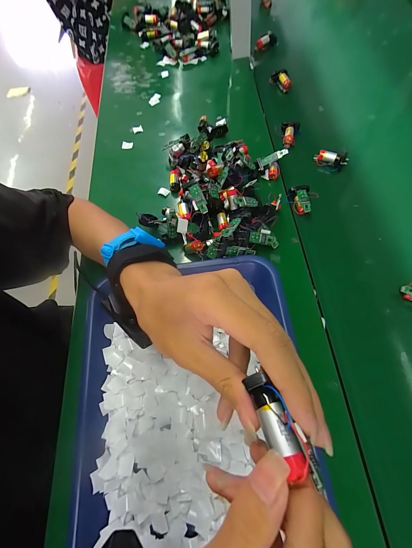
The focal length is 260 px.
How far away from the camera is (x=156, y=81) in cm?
58.9

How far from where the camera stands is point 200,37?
622 millimetres

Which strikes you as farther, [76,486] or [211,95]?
[211,95]

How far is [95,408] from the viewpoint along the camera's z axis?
29.5 cm

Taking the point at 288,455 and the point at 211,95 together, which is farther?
the point at 211,95

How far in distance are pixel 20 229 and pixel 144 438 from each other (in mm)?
262

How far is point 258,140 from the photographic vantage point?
1.630ft

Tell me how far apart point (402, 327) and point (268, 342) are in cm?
30.7

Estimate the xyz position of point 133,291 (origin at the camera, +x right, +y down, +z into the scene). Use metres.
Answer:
(-0.057, 0.014, 0.204)

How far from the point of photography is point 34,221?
26.7 cm

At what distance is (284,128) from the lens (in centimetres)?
47.9

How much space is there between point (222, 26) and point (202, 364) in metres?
0.848

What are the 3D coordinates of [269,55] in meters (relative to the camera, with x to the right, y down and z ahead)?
(0.153, -0.525, 0.616)

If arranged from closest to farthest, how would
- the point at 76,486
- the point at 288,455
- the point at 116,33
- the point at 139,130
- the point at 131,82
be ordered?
the point at 288,455
the point at 76,486
the point at 139,130
the point at 131,82
the point at 116,33

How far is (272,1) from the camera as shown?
0.706 meters

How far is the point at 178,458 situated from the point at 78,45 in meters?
1.503

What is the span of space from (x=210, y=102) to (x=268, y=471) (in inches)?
24.74

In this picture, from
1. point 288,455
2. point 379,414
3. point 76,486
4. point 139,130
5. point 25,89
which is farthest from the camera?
point 25,89

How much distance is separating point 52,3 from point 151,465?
1606 millimetres

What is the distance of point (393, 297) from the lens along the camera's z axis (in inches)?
13.59

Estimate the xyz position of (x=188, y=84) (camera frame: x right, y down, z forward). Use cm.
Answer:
(-4.1, -44.3, 59.7)

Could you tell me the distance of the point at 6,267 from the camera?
26.0 centimetres

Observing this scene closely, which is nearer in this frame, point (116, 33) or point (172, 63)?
point (172, 63)
